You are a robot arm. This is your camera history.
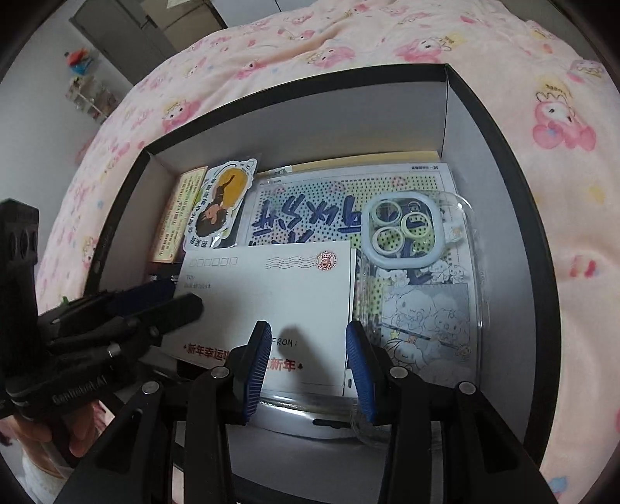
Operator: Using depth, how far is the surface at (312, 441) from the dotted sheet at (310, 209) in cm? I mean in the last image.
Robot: Approximately 16.1 cm.
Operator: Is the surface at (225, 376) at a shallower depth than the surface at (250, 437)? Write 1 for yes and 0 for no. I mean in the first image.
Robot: 1
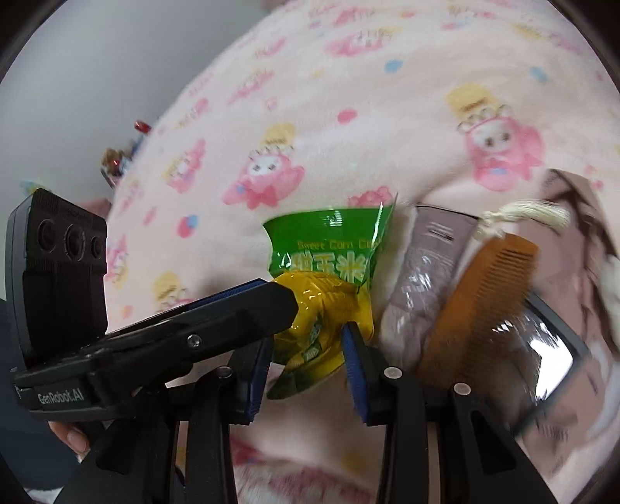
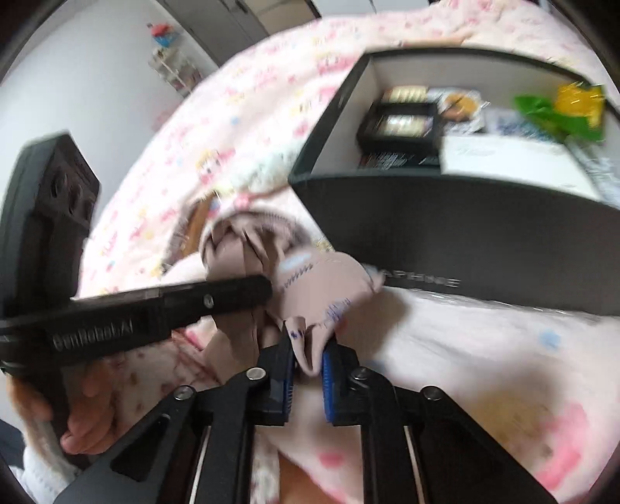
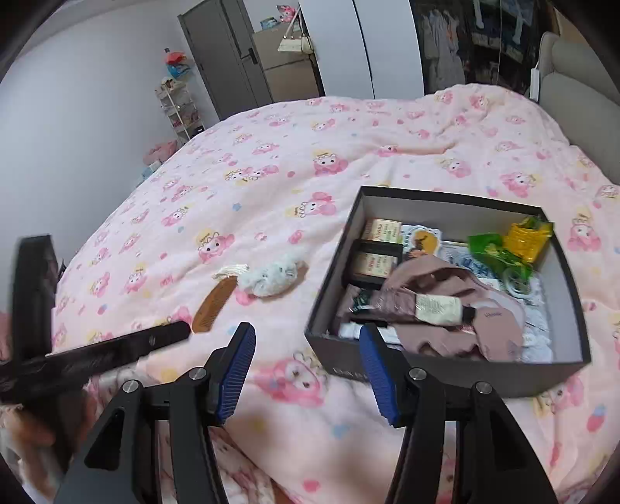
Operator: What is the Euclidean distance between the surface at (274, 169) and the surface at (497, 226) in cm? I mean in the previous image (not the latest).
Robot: Close to 21.4 cm.
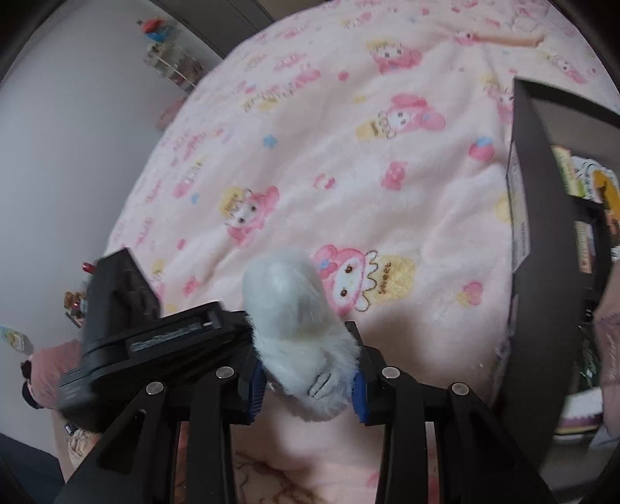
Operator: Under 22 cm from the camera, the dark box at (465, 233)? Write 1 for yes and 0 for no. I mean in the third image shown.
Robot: 1
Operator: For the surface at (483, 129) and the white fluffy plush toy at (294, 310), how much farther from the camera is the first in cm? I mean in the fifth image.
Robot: The surface at (483, 129) is farther by 7.9 cm.
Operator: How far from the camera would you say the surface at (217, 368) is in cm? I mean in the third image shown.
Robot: Close to 15.9 cm.
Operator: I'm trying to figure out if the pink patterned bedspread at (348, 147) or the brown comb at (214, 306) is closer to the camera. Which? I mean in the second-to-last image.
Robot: the brown comb
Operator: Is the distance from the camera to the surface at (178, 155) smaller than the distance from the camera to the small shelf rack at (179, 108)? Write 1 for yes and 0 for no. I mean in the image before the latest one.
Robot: 1
